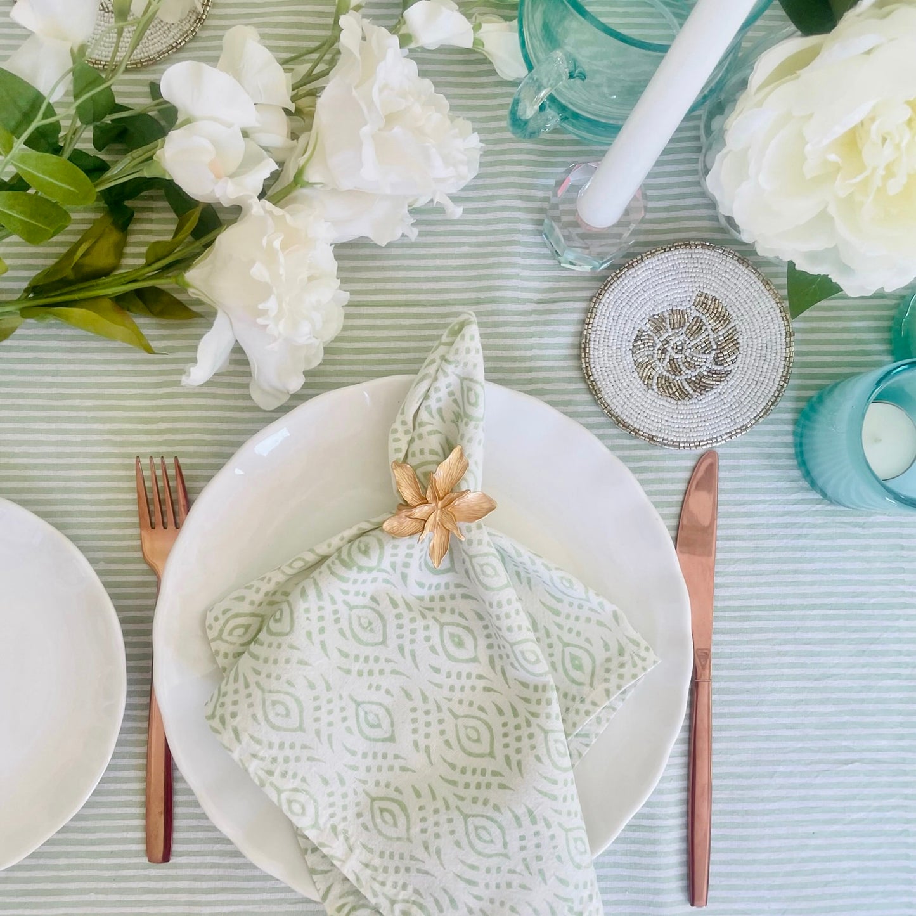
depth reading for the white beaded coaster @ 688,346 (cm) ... 59
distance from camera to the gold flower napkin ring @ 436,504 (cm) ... 52
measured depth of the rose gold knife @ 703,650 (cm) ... 59
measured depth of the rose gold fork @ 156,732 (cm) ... 57
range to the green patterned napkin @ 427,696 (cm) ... 54
